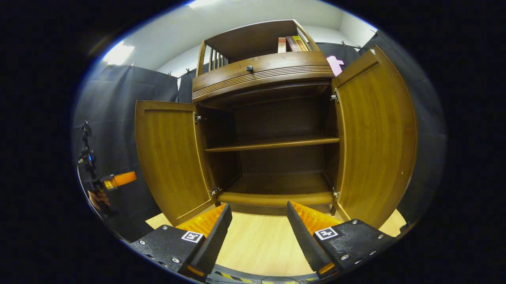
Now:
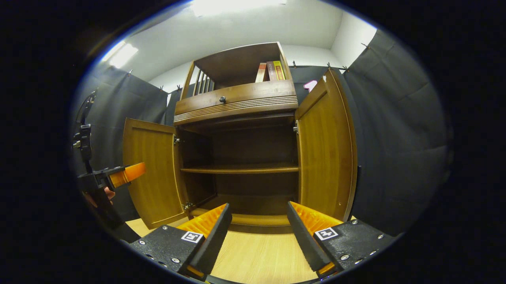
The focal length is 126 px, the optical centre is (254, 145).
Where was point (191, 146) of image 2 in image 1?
[213, 124]
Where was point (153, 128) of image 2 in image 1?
[169, 107]
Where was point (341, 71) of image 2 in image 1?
[356, 50]
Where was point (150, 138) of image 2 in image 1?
[167, 118]
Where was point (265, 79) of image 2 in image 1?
[288, 51]
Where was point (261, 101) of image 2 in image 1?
[291, 70]
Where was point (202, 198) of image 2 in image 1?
[228, 181]
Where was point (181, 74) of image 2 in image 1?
[189, 59]
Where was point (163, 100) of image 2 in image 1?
[174, 84]
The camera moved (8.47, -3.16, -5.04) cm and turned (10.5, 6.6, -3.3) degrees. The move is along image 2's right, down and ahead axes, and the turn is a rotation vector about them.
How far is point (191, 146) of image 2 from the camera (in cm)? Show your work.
In image 1: (213, 124)
Lens distortion: too large to triangulate
Depth by eye: about 68.4 cm
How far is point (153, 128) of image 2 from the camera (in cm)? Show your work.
In image 1: (169, 107)
Lens distortion: too large to triangulate
Depth by eye: about 42.0 cm
